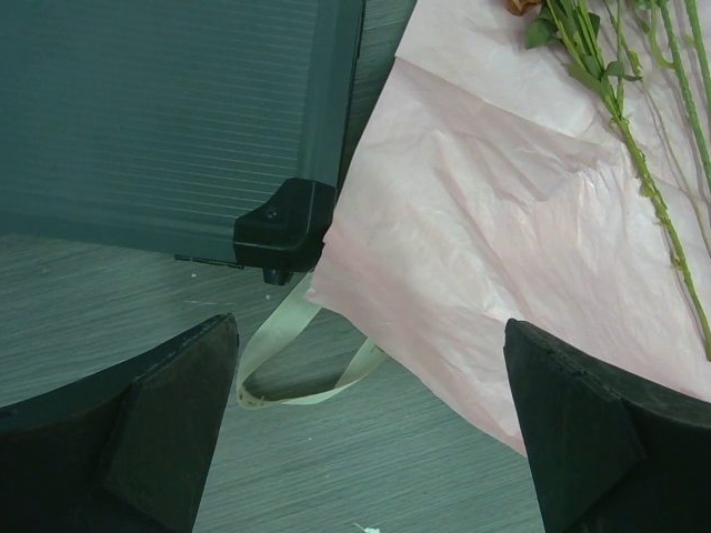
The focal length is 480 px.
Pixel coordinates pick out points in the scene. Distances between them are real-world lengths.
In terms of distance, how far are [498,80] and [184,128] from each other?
23.5 cm

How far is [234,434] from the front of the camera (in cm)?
35.2

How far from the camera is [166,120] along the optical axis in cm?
26.1

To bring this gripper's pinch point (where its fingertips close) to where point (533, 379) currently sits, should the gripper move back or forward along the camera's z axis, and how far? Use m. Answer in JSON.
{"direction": "back", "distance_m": 0.030}

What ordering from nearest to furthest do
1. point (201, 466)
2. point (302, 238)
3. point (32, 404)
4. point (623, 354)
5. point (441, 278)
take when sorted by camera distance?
point (32, 404) → point (201, 466) → point (302, 238) → point (441, 278) → point (623, 354)

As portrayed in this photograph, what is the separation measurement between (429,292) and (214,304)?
16.5 centimetres

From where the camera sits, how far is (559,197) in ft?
1.085

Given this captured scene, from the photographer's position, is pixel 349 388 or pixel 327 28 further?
pixel 349 388

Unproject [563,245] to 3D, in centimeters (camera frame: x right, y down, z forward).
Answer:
(14.9, -1.5, 33.6)

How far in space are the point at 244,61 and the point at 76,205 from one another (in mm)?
118

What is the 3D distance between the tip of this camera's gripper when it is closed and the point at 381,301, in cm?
12.1

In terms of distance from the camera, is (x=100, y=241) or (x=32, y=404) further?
(x=100, y=241)

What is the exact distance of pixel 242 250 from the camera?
10.28 inches

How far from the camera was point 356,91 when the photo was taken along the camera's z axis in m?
0.363

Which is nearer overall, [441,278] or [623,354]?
[441,278]

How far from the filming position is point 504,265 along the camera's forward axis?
309 mm

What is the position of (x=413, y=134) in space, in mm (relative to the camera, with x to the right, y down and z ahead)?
(36, -81, 295)

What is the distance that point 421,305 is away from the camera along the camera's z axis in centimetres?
27.9

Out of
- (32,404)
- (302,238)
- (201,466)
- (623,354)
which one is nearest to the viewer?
(32,404)

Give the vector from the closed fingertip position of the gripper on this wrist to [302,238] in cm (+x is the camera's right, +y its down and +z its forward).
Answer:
(-3.2, -3.4, 11.0)

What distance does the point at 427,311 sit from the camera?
0.278 m

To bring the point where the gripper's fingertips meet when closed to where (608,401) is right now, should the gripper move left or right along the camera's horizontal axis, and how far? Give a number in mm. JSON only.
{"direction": "right", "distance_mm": 40}

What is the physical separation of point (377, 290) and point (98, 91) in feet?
0.606

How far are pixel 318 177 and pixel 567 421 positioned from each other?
19.4 cm

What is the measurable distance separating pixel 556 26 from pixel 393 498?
1.204ft

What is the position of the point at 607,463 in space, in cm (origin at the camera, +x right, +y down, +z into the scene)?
(4.4, 3.5, 8.2)

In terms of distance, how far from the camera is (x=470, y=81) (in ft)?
1.183
